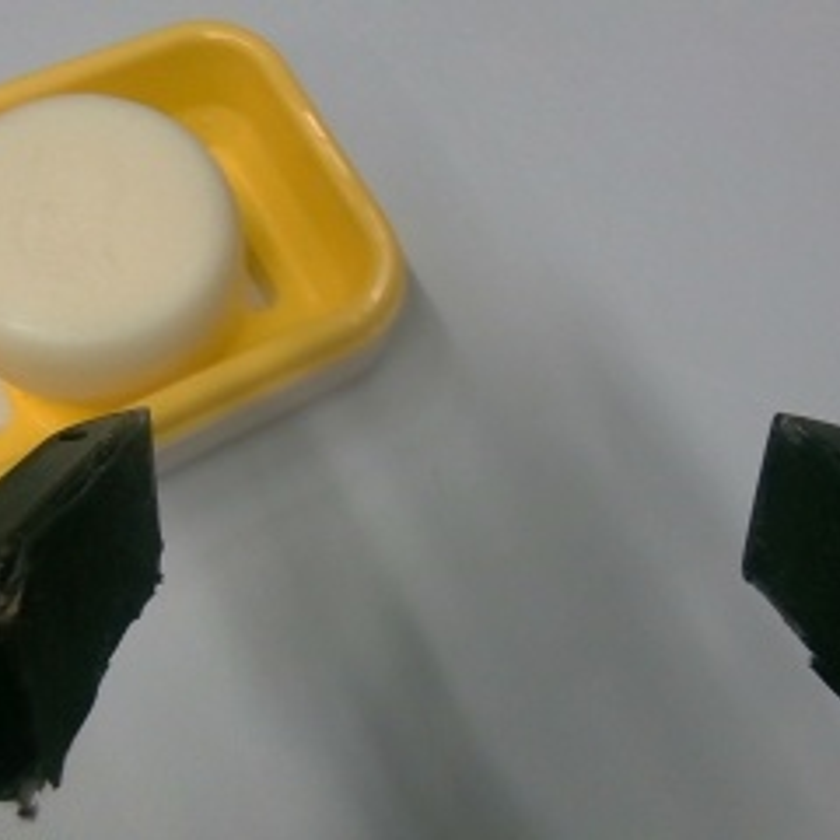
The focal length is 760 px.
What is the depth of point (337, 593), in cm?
18.4
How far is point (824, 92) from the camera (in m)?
0.255
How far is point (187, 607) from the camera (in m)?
0.179
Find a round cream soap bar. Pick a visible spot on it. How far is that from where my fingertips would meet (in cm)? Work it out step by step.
Where the fingertips would meet: pixel (436, 463), depth ≈ 11.2 cm
Round cream soap bar: pixel (82, 218), depth ≈ 15.4 cm
Ahead = object depth - fingertip depth = 15.4 - 11.2 = 4.2 cm
Right of the fingertips ≈ -6.8 cm
Down from the fingertips ≈ -4.7 cm
Distance = sqrt(ahead^2 + right^2 + down^2) = sqrt(4.2^2 + (-6.8)^2 + (-4.7)^2) = 9.3 cm
